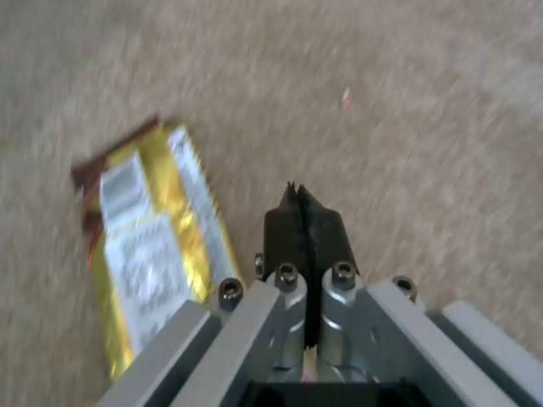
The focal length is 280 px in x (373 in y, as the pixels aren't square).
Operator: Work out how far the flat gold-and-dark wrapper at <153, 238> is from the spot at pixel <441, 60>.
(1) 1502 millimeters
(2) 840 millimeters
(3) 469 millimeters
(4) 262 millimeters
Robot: 4
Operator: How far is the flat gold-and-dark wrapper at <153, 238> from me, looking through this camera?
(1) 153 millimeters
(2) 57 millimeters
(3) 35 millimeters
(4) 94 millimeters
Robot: 1
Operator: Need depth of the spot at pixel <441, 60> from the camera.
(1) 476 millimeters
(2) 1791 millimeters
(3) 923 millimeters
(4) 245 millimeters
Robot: 4
